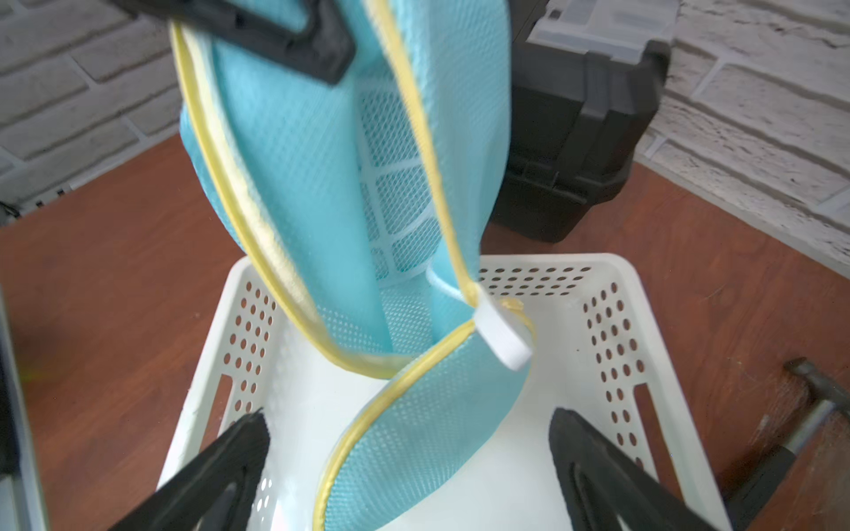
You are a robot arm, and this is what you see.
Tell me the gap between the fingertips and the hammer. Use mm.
312
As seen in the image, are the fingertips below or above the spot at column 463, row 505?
above
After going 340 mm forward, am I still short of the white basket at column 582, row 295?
no
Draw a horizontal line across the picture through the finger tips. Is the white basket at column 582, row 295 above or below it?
above
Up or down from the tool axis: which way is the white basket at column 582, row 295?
down
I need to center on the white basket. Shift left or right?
right
